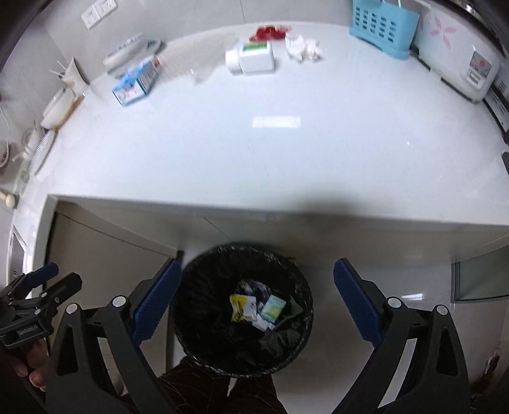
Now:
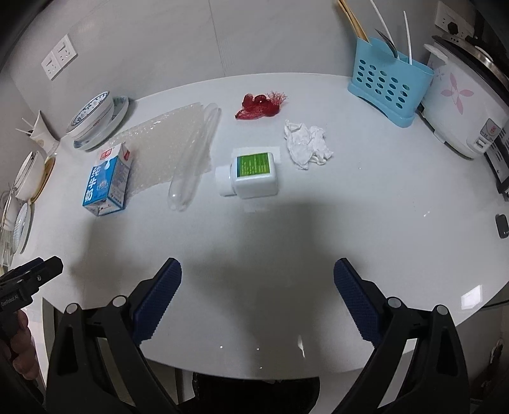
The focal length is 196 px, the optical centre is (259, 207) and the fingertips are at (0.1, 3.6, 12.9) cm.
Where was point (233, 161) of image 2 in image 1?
[240, 46]
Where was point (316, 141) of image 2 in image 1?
[310, 46]
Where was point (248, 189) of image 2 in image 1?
[250, 61]
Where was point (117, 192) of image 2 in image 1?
[144, 81]
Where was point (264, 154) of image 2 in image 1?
[264, 43]
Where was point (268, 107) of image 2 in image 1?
[276, 34]
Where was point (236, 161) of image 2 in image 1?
[243, 46]
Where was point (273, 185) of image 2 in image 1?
[269, 60]
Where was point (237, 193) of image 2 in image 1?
[242, 68]
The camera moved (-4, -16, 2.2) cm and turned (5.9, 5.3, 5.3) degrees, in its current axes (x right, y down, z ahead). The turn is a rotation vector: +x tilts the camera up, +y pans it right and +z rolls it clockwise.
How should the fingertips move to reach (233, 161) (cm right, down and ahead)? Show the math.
Same point in image 1: (240, 46)
Lens distortion: too large to triangulate
Estimated depth ≈ 21.9 cm
Right of the camera ≈ -2.9 cm
Down from the camera ≈ -5.3 cm
From the fingertips = (right, down, depth) - fingertips = (-2.9, -5.3, 21.9) - (0.1, 3.6, 12.9) = (-3.0, -8.9, 9.0) cm
Between the fingers? no
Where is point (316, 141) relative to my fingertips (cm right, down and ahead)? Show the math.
Same point in image 1: (310, 46)
Lens distortion: too large to triangulate
Estimated depth ≈ 25.0 cm
Right of the camera ≈ 7.9 cm
Down from the camera ≈ -9.1 cm
From the fingertips = (right, down, depth) - fingertips = (7.9, -9.1, 25.0) - (0.1, 3.6, 12.9) = (7.8, -12.7, 12.1) cm
Between the fingers? no
